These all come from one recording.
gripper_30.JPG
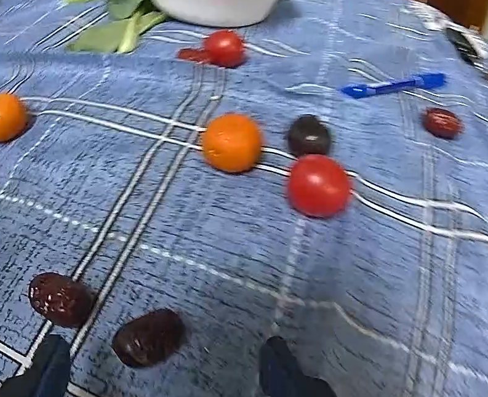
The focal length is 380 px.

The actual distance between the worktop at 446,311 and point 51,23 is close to 16.2in.
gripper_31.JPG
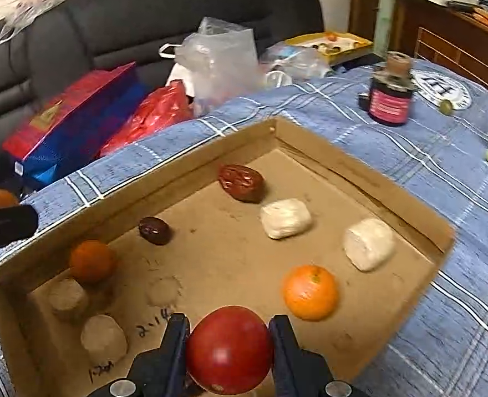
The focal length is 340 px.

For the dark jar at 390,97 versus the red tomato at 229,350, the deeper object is the dark jar.
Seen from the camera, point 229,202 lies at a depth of 11.5in.
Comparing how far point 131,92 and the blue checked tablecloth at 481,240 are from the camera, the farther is point 131,92.
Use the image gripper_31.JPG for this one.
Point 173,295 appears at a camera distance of 8.9in.
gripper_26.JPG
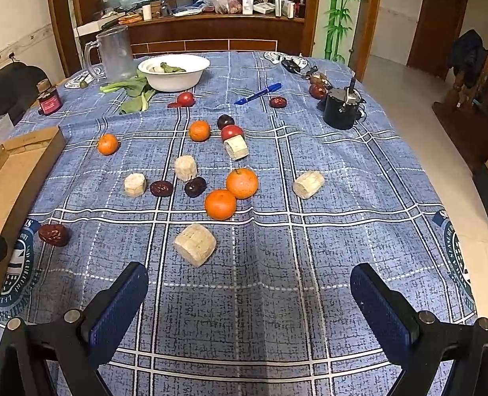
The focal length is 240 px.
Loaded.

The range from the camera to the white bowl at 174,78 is 16.2in.
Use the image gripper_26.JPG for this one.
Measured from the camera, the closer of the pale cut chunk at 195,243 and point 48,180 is the pale cut chunk at 195,243.
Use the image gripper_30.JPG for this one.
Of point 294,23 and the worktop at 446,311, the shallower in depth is the worktop at 446,311.
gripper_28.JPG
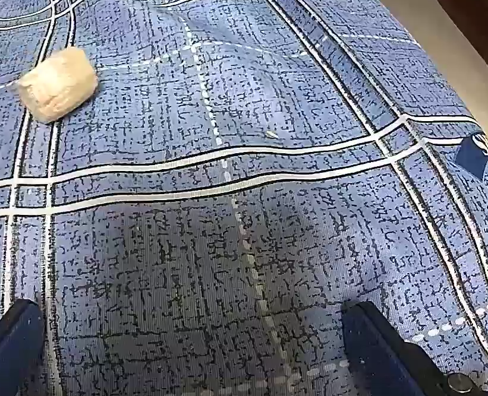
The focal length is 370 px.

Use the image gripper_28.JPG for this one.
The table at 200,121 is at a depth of 6.1in.
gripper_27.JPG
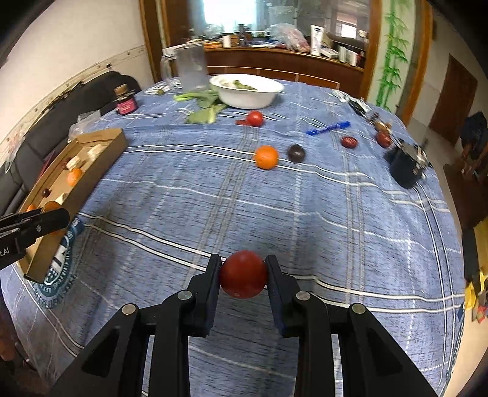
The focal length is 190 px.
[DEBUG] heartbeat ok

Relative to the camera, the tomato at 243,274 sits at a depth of 3.8in.
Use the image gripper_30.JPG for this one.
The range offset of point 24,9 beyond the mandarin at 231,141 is 7.4in.
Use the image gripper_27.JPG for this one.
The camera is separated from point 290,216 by 7.6in.
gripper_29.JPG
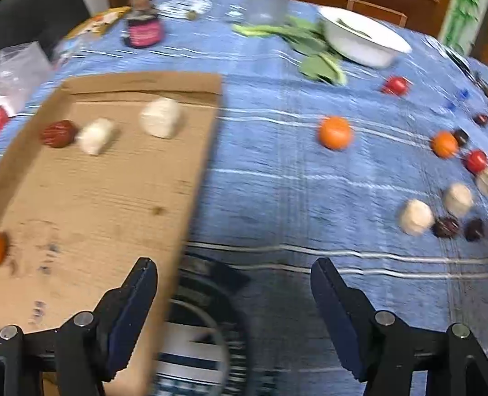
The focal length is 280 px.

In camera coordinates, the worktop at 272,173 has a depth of 9.4in.
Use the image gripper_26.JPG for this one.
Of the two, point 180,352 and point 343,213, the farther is point 343,213.
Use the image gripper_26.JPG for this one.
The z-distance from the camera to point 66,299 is 7.3in.
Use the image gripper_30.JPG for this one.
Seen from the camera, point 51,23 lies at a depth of 12.9in.
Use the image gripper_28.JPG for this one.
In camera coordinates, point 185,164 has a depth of 5.6in.
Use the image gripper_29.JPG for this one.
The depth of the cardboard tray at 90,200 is 8.4in.
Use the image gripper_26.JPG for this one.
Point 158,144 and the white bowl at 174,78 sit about 6.5in from each other.
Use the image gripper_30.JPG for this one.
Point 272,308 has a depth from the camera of 5.9in.
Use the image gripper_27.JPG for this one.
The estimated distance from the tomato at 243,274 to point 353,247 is 5.3in.
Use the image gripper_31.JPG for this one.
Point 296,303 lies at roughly 8.0in from the camera.
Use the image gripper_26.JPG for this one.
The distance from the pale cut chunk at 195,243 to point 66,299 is 6.2in.
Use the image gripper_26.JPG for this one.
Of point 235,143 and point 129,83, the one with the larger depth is point 129,83.
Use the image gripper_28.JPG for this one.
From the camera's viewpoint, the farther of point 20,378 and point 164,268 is point 164,268.
